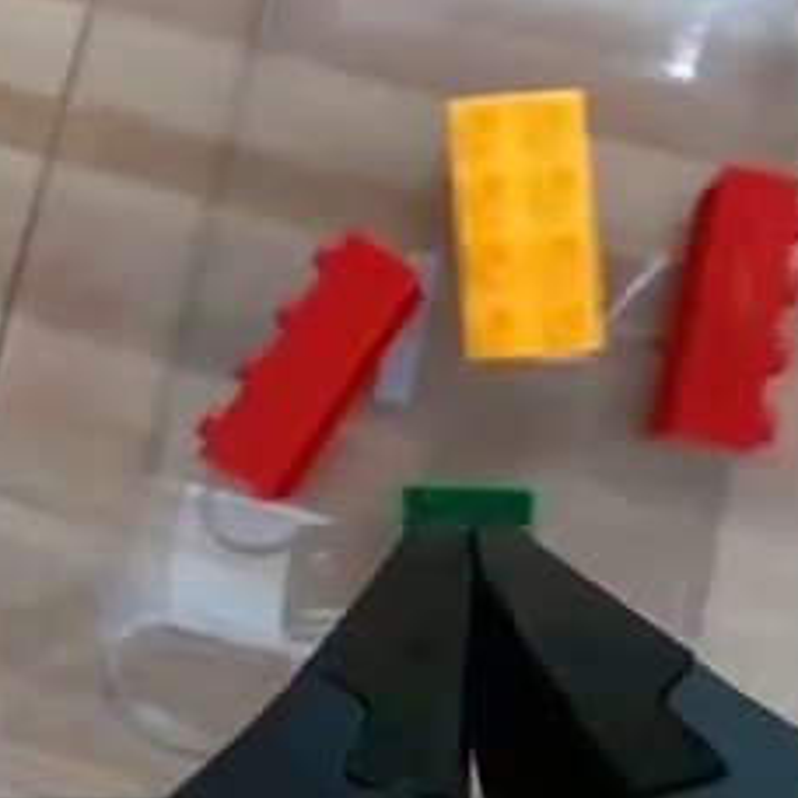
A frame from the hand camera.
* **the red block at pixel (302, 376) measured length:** 6.4 cm
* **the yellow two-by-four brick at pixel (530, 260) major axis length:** 6.3 cm
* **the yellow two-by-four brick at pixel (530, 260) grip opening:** 3.3 cm
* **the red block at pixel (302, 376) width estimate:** 2.3 cm
